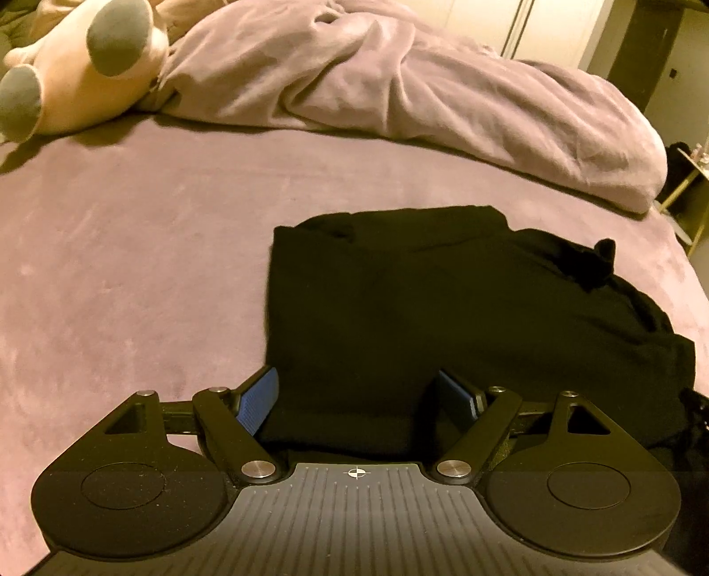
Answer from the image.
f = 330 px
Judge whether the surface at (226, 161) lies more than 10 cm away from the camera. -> Yes
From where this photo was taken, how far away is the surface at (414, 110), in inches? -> The surface at (414, 110) sits about 14.4 in away.
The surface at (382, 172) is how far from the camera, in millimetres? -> Roughly 336 mm.
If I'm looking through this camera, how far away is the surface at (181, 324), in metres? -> About 0.186 m from the camera.
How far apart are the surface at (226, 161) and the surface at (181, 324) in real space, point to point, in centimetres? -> About 19.6 cm apart.
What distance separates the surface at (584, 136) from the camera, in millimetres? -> Close to 373 mm.
